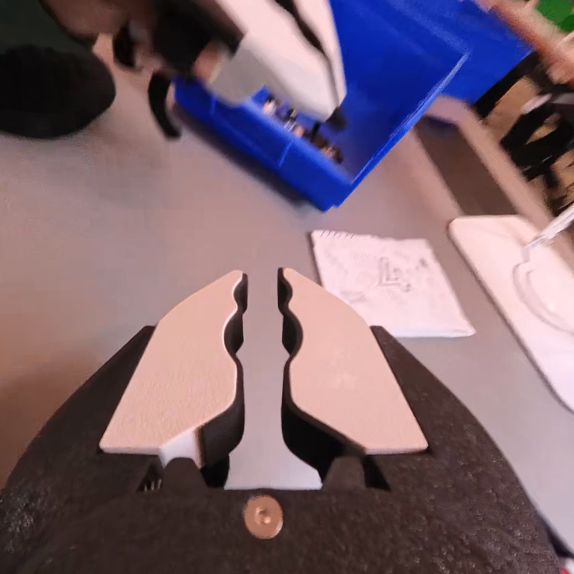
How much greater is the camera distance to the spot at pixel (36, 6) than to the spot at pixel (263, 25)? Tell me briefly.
About 38 millimetres further away.

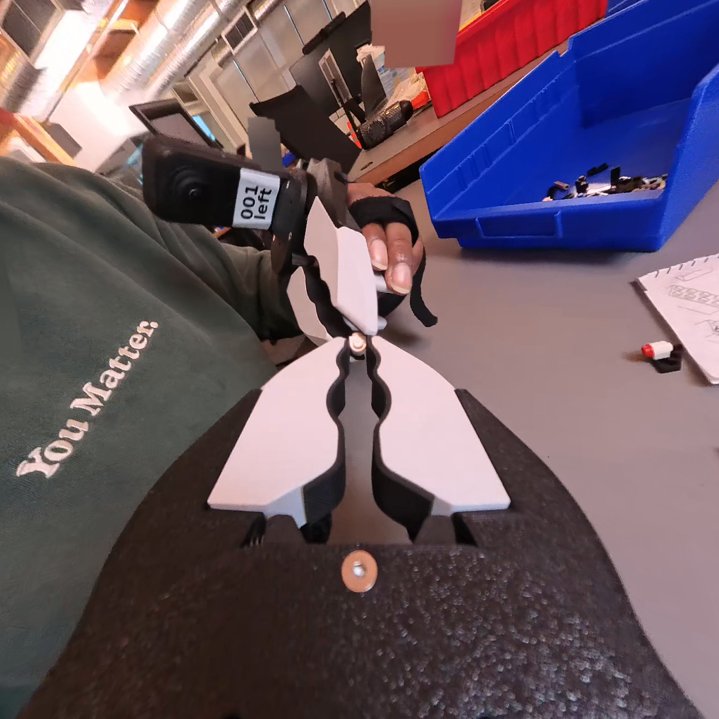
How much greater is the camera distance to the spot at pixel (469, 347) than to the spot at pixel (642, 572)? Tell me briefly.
About 131 millimetres further away.

